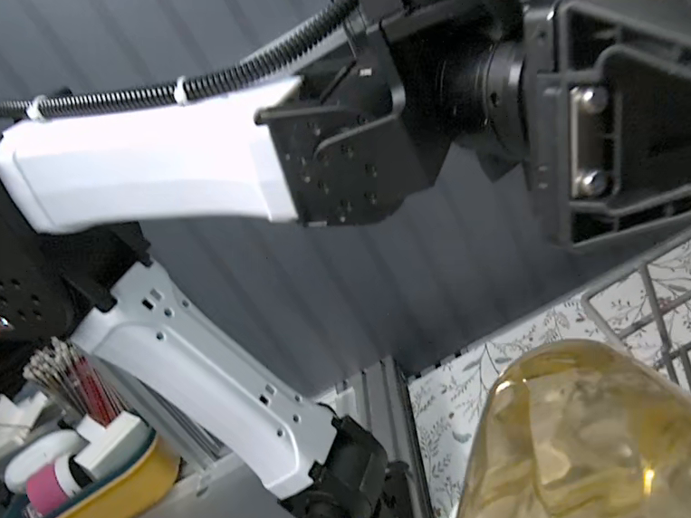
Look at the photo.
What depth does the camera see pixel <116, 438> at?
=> 84.1 cm
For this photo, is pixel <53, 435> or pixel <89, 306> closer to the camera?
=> pixel <89, 306>
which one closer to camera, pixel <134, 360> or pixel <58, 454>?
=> pixel <134, 360>
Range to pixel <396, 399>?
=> 74.9 cm
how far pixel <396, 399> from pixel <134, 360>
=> 37.6 cm
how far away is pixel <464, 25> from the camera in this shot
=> 26.1 cm
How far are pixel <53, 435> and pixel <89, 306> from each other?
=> 53.7 cm
